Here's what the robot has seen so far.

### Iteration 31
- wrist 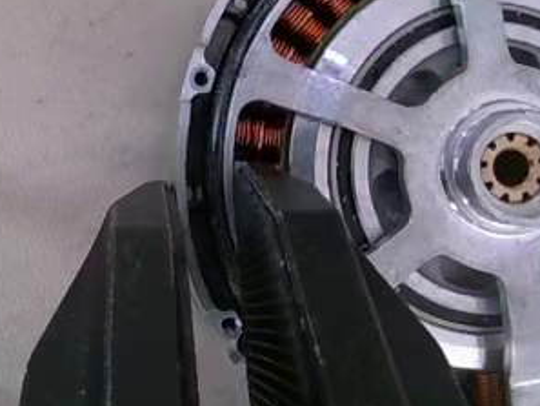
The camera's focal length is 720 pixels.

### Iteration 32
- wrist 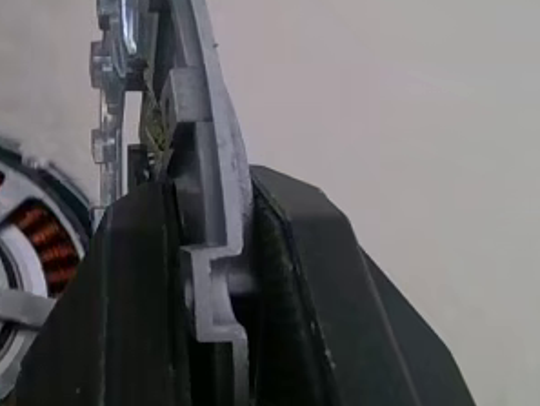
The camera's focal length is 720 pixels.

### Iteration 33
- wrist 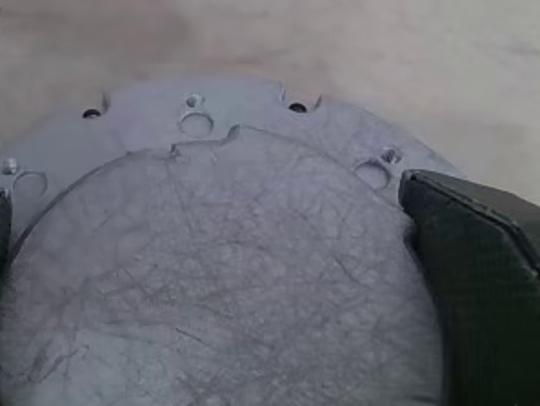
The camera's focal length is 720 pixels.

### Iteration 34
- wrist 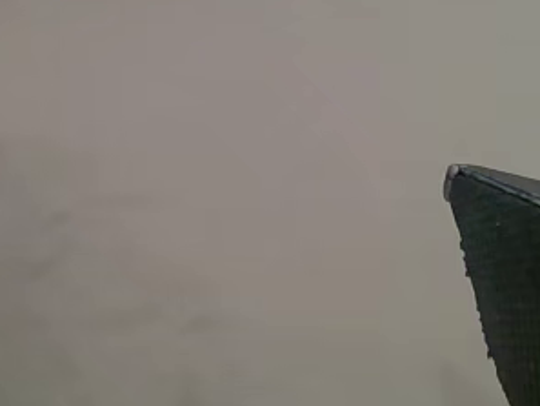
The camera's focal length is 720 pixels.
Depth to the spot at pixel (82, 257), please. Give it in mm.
Close to 284 millimetres.

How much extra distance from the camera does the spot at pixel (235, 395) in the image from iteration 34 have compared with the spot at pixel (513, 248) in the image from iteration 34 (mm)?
The spot at pixel (235, 395) in the image from iteration 34 sits 124 millimetres further back.

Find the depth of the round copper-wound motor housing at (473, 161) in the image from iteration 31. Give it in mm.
Around 104 millimetres.

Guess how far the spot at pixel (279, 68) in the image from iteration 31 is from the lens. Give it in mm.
Its depth is about 103 millimetres.

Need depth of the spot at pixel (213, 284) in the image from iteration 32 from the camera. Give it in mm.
Somewhere near 71 millimetres.

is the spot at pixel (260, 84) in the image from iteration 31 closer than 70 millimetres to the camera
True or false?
False.

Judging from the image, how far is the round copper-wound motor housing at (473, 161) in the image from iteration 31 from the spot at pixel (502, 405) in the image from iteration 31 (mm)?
35 millimetres

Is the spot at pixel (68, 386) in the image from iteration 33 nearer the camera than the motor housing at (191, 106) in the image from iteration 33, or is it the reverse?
That would be the spot at pixel (68, 386) in the image from iteration 33.

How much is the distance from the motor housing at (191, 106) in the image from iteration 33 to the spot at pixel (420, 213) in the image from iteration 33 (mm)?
~35 millimetres

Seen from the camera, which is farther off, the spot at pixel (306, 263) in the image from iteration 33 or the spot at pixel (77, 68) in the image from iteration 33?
The spot at pixel (77, 68) in the image from iteration 33 is more distant.

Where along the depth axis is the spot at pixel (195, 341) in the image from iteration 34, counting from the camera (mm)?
It's 238 millimetres away.

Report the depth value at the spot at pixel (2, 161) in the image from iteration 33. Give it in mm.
99 millimetres or so.

